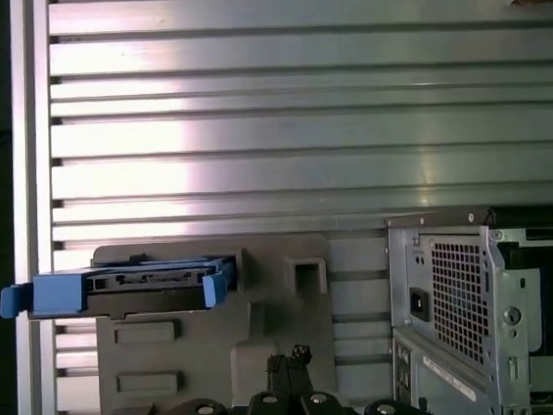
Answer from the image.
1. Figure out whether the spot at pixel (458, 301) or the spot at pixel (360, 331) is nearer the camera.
The spot at pixel (458, 301).
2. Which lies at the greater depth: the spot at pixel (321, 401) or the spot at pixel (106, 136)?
The spot at pixel (106, 136).
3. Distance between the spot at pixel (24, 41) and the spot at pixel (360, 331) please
42.5 cm.
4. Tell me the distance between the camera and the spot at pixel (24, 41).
36.7 cm.
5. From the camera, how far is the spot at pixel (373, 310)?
36.6 cm.
